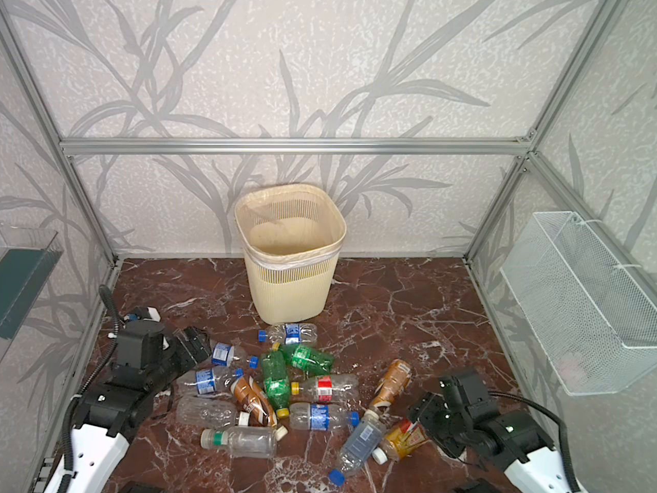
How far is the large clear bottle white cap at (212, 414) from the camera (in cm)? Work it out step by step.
True size ≈ 16.6 cm
Endpoints: (175, 414), (249, 414)
Size in pixels = 249 - 175 = 74 px
Focal length ≈ 380 px
Distance from the camera = focal length × true size / size in pixels = 380 × 16.6 / 74 = 85.2 cm
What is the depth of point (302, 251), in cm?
83.1
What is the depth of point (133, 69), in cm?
85.0
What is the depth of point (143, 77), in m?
0.86
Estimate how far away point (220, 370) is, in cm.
90.9
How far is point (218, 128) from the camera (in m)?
0.96
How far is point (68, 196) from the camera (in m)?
1.05
